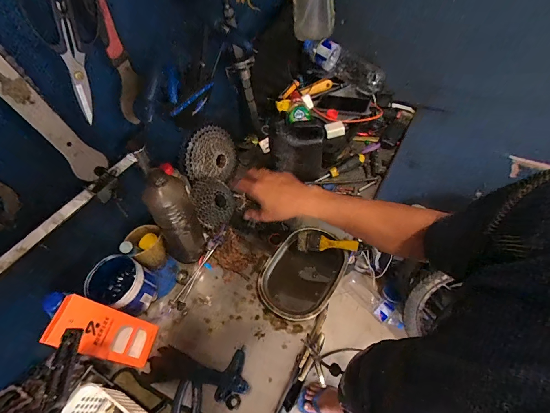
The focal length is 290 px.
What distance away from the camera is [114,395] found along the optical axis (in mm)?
456

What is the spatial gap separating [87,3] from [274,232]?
53.1 cm

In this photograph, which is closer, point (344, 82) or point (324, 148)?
point (324, 148)

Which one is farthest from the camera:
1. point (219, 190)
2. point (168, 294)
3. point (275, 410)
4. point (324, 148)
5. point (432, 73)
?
point (432, 73)

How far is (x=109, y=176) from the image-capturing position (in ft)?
1.64

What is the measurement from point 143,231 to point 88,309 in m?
0.19

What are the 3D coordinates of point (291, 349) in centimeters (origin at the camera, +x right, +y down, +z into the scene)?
(3.2, 27.5, 56.7)

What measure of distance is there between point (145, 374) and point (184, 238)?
262 millimetres

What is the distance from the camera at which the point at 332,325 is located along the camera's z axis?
1459 millimetres

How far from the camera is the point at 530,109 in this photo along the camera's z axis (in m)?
0.76

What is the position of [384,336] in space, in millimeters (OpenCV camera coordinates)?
(540, 641, 1452)

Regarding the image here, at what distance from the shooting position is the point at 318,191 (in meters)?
0.50

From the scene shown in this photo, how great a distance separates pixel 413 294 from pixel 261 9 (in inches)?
43.97

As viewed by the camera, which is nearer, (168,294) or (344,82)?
(168,294)

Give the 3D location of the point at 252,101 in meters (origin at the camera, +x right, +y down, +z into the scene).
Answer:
(-0.057, -0.266, 0.748)

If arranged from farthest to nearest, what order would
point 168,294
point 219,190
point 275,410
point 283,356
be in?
point 219,190, point 168,294, point 283,356, point 275,410

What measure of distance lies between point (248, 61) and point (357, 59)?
41.0cm

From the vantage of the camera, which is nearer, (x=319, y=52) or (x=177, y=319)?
(x=177, y=319)

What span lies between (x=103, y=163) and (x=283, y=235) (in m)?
0.40

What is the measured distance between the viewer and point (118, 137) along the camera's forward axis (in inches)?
19.54

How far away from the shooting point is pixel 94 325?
487mm

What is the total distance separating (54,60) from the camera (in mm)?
371

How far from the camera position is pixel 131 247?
570 mm
